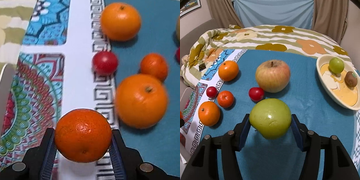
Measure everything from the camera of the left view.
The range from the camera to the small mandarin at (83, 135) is 10.2 cm.
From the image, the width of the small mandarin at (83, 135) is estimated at 3.6 cm.
